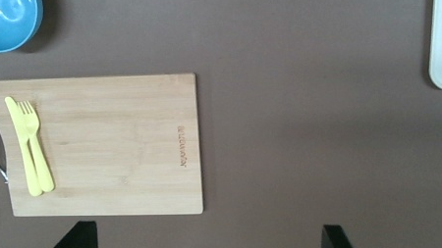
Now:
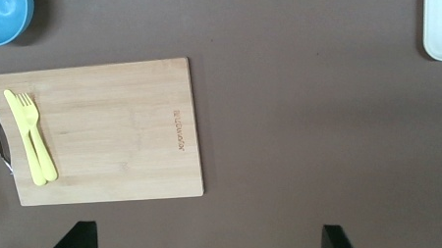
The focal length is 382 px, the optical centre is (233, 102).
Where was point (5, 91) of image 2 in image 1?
[6, 98]
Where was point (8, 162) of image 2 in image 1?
[3, 170]
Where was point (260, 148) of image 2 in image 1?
[263, 168]
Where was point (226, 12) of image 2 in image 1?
[236, 30]
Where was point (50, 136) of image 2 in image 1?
[50, 146]
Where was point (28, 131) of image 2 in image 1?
[27, 140]
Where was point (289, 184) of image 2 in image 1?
[289, 205]
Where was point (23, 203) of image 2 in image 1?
[15, 213]
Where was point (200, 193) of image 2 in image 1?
[200, 211]
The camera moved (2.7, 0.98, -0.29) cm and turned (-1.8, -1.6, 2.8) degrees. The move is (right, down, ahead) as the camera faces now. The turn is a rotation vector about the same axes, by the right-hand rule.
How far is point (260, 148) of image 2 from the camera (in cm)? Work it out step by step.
Match in image 1: (263, 168)
Lens distortion: small
Corrected for the turn = (263, 168) rotated by (1.8, 1.6, -2.8) degrees = (276, 154)
Parallax in x = 276 - 260 = 16 px
Pixels from centre = 276 - 233 = 43 px
Depth = (focal length * move right - pixels from centre * move ahead) / parallax = (382 * 2.7 - 43 * (-0.29)) / 16 = (1031.4 - (-12.47)) / 16 = 1043.87 / 16 = 65.2 cm
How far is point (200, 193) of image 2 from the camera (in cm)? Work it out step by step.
Match in image 1: (200, 211)
Lens distortion: small
Corrected for the turn = (200, 211) rotated by (1.8, 1.6, -2.8) degrees = (216, 199)
Parallax in x = 216 - 200 = 16 px
Pixels from centre = 216 - 233 = -17 px
Depth = (focal length * move right - pixels from centre * move ahead) / parallax = (382 * 2.7 - (-17) * (-0.29)) / 16 = (1031.4 - 4.93) / 16 = 1026.47 / 16 = 64.2 cm
